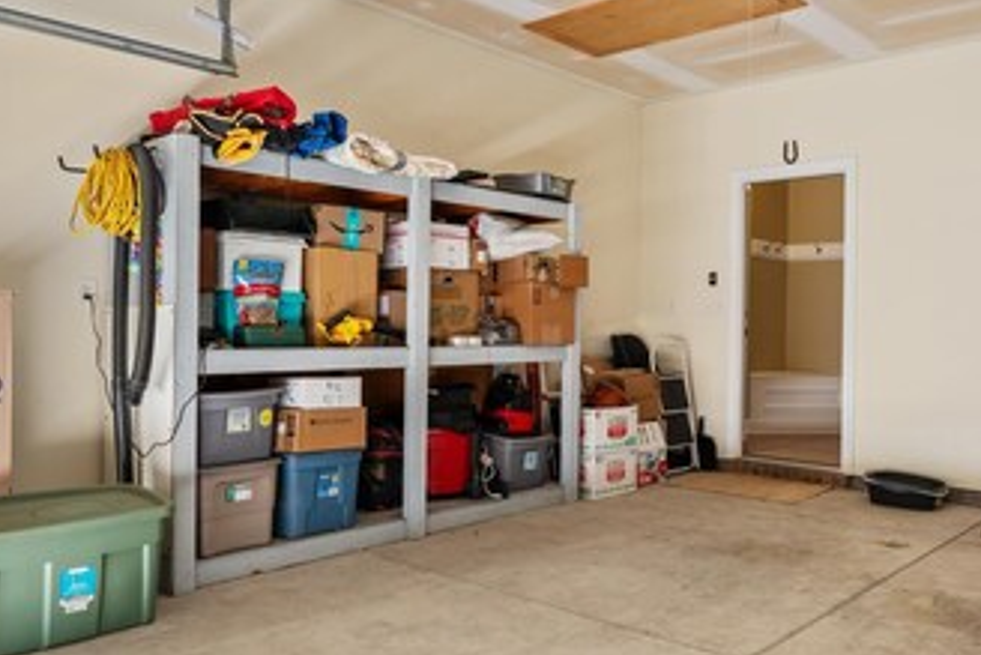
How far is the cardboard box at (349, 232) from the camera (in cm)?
430.7
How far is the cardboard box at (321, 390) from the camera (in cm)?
400.8
